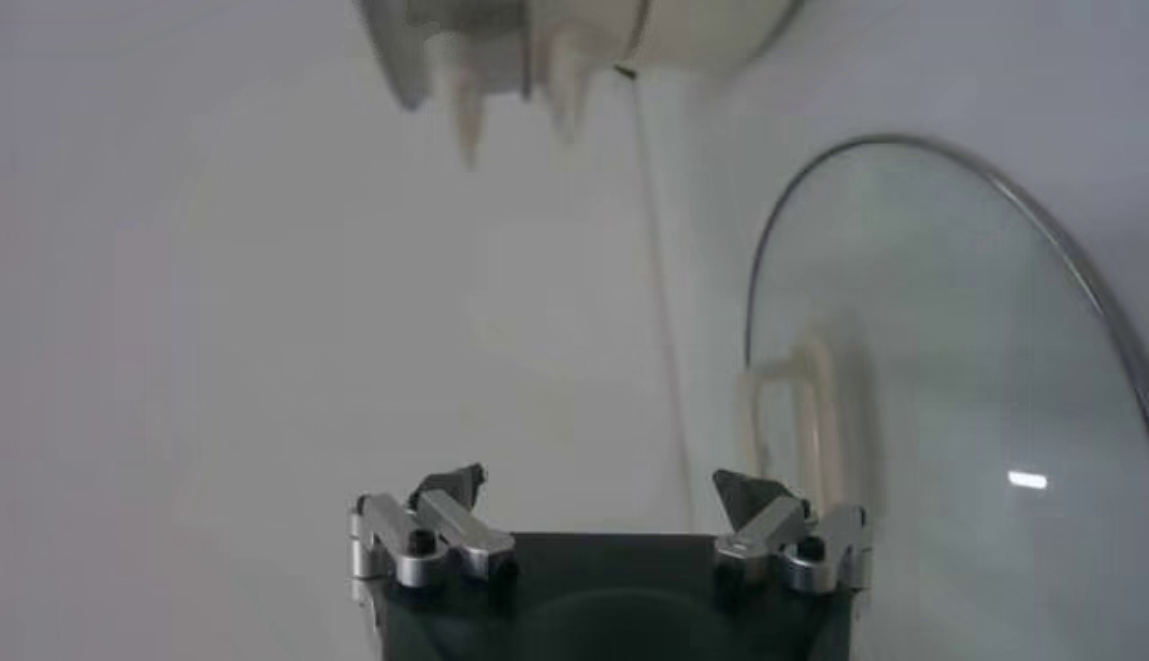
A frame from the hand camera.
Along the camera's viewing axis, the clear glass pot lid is 26 centimeters out.
